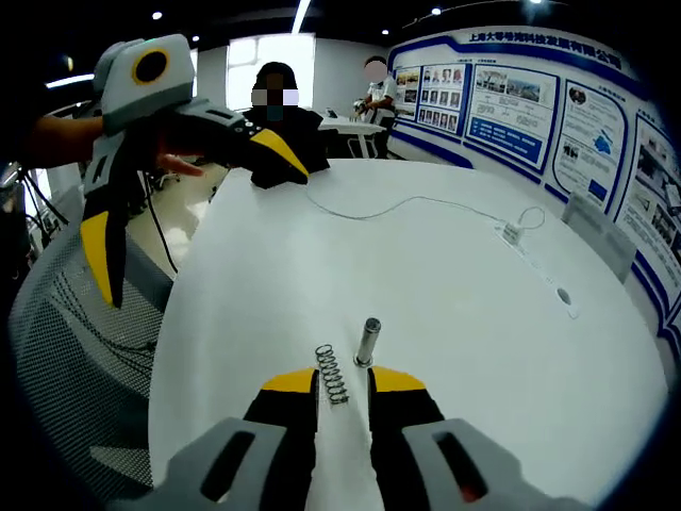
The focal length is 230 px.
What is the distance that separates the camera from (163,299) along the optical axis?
22.7cm

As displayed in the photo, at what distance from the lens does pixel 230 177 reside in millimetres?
552

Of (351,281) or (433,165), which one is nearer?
(351,281)

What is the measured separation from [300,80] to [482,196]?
4.45m

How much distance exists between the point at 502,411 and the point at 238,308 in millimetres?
289

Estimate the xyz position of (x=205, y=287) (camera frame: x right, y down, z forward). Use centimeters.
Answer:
(-16.9, 3.0, 23.7)

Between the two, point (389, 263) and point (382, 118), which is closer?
point (389, 263)

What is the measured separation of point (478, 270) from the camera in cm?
29.2

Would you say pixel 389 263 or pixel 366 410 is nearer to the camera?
pixel 366 410

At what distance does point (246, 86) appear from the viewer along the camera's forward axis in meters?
3.00

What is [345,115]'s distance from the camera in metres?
3.84

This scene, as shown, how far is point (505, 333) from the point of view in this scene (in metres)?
0.21

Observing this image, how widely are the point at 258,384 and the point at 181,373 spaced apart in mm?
81

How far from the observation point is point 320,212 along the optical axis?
391 mm

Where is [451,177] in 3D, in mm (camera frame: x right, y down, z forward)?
(370, -298, 671)

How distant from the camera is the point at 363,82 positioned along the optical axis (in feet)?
11.34

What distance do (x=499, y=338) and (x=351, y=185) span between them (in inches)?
17.02

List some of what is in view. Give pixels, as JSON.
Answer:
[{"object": "bright white back-wall panel", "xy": [271, 59]}]
